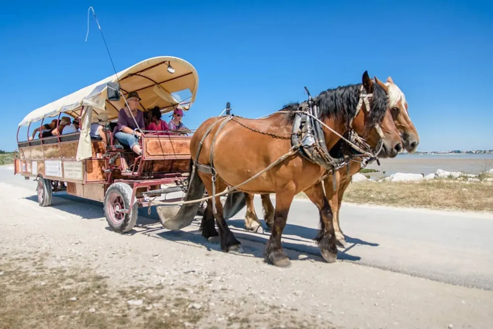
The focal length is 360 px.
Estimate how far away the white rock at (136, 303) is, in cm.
344.5
